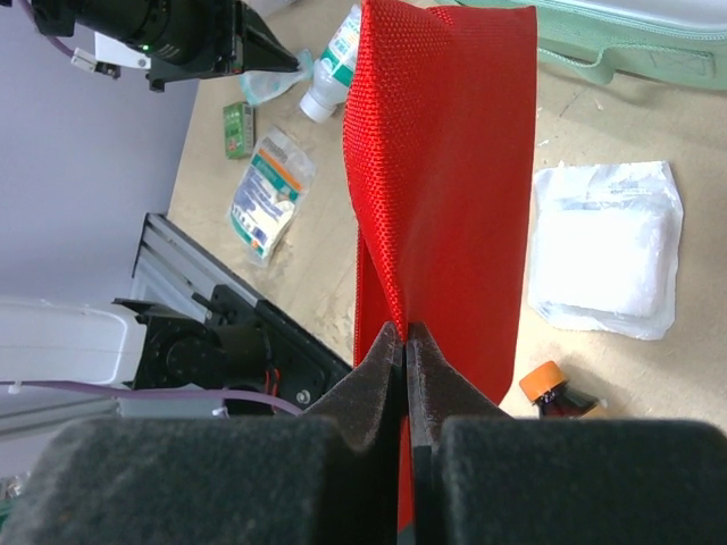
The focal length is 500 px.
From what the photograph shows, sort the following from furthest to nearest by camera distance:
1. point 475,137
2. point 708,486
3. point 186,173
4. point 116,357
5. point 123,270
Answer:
1. point 123,270
2. point 186,173
3. point 116,357
4. point 475,137
5. point 708,486

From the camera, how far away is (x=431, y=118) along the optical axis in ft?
0.372

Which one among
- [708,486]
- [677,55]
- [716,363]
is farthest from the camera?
[716,363]

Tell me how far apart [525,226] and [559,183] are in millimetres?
178

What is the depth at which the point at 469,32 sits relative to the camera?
0.395ft

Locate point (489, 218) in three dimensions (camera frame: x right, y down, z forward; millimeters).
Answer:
(41, -17, 157)

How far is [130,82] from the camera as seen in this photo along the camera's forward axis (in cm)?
61.5

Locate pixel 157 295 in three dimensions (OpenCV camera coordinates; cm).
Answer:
(-27.6, 3.2, 69.1)

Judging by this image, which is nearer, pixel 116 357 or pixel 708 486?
pixel 708 486

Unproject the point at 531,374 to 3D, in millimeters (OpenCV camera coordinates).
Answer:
(110, 67, 315)

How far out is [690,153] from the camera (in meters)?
0.281

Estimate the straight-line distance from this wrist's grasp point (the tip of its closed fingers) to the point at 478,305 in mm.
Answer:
36

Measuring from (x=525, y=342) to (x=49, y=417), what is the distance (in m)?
0.700

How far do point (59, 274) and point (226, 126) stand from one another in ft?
0.995

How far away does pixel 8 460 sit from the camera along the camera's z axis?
0.732 metres

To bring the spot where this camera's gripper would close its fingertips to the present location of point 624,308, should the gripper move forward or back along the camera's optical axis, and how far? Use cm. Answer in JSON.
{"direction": "forward", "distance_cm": 14.6}

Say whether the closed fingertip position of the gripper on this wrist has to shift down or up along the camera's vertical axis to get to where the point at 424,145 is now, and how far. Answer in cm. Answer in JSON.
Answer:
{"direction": "up", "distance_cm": 4.7}

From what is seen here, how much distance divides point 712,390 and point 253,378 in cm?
39.4

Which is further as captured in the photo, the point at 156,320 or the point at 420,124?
the point at 156,320

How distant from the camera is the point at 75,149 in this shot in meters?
0.610

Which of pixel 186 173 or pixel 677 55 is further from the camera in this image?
pixel 186 173

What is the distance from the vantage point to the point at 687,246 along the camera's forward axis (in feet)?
0.924

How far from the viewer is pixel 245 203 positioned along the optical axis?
54.9 cm

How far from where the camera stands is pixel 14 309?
1.153 ft

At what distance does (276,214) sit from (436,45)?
42.4 centimetres

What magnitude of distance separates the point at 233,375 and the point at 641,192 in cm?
38.0

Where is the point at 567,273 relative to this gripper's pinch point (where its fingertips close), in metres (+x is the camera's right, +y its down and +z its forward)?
(0.125, -0.017, 0.173)
